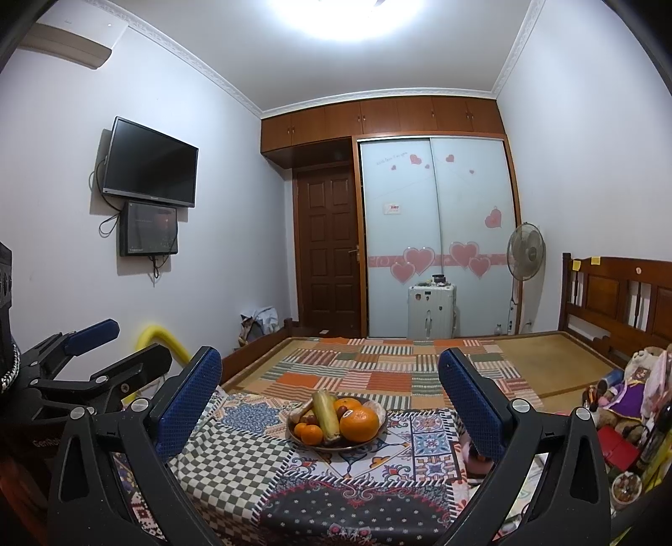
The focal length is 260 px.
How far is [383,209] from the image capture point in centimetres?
229.7

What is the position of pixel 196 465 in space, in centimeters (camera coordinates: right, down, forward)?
(-22.1, 31.5, 31.0)

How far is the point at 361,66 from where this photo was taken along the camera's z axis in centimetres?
170.4

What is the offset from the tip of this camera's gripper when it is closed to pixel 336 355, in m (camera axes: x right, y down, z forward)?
(0.041, 0.372, 1.211)

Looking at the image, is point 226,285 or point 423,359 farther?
point 226,285

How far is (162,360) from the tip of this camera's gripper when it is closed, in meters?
0.098

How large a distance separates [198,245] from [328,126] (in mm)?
1716

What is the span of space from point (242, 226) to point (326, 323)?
1558mm

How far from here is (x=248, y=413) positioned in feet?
1.683

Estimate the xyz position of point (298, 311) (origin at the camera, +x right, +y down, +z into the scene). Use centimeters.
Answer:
(-37.1, 41.0, 325.4)

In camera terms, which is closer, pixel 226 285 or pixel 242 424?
pixel 242 424

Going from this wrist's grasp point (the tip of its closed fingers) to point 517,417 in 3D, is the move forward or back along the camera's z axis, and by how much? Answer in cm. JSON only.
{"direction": "back", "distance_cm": 6.8}

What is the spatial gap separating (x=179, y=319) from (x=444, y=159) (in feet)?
8.360

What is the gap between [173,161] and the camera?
51.22 inches

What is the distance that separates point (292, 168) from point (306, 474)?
3.341 m

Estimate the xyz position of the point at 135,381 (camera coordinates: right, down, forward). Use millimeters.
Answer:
(-98, 52, 97)

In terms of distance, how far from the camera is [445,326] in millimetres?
1819

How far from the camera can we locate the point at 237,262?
2188 mm

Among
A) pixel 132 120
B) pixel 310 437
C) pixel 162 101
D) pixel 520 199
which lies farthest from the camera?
pixel 520 199

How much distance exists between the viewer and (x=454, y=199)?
2081 mm

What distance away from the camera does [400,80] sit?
1.879m

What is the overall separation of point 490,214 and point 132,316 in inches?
110.72

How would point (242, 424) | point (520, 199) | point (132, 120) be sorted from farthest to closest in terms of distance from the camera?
point (520, 199), point (132, 120), point (242, 424)

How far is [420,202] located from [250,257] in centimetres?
166.4

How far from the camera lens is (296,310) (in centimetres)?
326.4

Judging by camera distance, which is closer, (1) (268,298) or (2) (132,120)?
(2) (132,120)

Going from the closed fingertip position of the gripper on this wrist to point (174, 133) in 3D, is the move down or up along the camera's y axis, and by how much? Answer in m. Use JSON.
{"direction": "up", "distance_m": 1.038}
